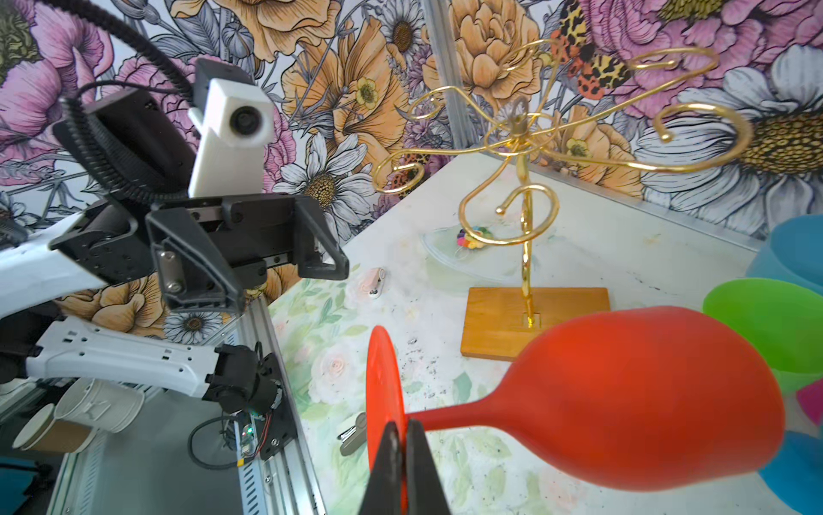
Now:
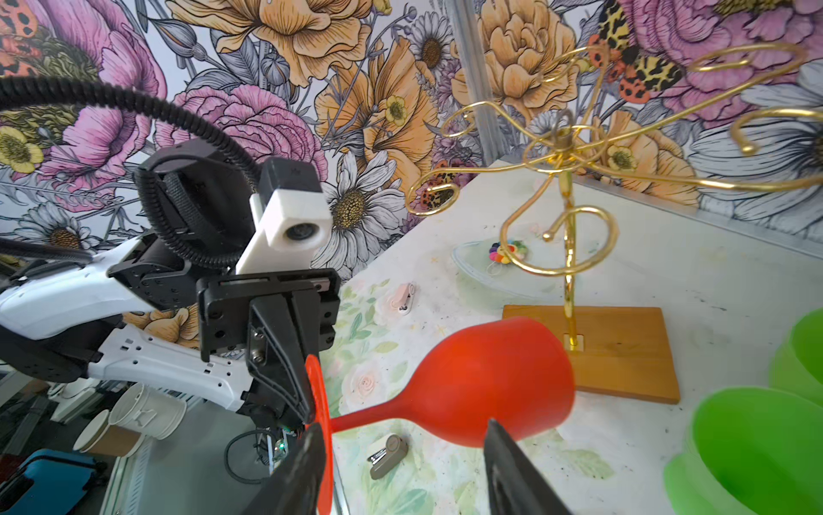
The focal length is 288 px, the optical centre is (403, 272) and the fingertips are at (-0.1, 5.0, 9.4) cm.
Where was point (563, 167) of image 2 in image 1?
[519, 150]
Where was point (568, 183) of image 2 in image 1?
[524, 167]
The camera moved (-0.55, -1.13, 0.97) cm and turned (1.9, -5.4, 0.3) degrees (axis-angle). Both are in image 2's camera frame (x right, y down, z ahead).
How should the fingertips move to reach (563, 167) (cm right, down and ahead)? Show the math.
Same point in image 1: (519, 150)
Lens distortion: small
Corrected for the turn = (519, 150) rotated by (-1.9, 5.4, -0.3) degrees = (549, 155)
Shift in x = 549 - 563 = -14 px
Pixels from centre = 549 - 403 = 146 px
Depth = (focal length * move right - pixels from centre * move ahead) / shift = (288 * (-0.55) - 146 * 0.97) / (-14) = (-158.4 - 141.62) / (-14) = -300.02 / (-14) = 21.4 cm
Right of the camera: about 12.0 cm
Down from the camera: about -7.3 cm
From the fingertips = (right, down, depth) - fingertips = (12.0, -7.3, 21.4) - (-0.1, 5.0, 9.4) = (12.1, -12.3, 12.0) cm
Between the fingers? no
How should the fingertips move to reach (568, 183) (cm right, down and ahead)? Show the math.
Same point in image 1: (524, 167)
Lens distortion: small
Corrected for the turn = (524, 167) rotated by (-1.9, 5.4, -0.3) degrees = (555, 172)
Shift in x = 555 - 568 = -13 px
Pixels from centre = 555 - 403 = 152 px
Depth = (focal length * move right - pixels from centre * move ahead) / shift = (288 * (-0.55) - 152 * 0.97) / (-13) = (-158.4 - 147.44) / (-13) = -305.84 / (-13) = 23.5 cm
Right of the camera: about 13.5 cm
Down from the camera: about -6.8 cm
From the fingertips = (right, down, depth) - fingertips = (13.5, -6.8, 23.5) - (-0.1, 5.0, 9.4) = (13.6, -11.8, 14.1) cm
Between the fingers? no
